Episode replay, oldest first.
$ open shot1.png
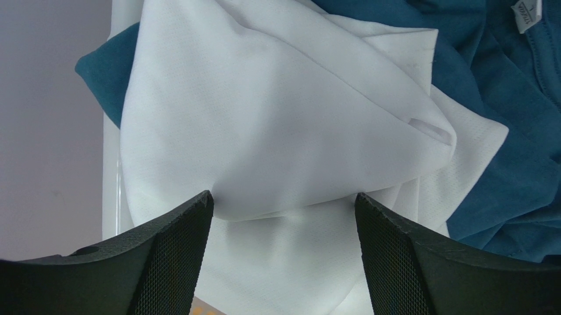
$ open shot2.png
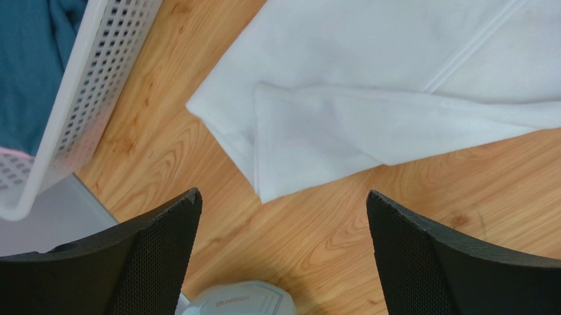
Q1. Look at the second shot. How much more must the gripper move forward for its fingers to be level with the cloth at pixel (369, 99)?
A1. 13.2 centimetres from the fingertips.

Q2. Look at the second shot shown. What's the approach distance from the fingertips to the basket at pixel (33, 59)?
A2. The basket at pixel (33, 59): 18.6 centimetres.

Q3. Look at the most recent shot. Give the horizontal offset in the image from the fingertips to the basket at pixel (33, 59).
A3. About 26.3 centimetres to the left, I think.

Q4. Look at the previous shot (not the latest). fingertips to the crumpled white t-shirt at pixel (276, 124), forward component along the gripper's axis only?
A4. Roughly 1.9 centimetres ahead of the tips.

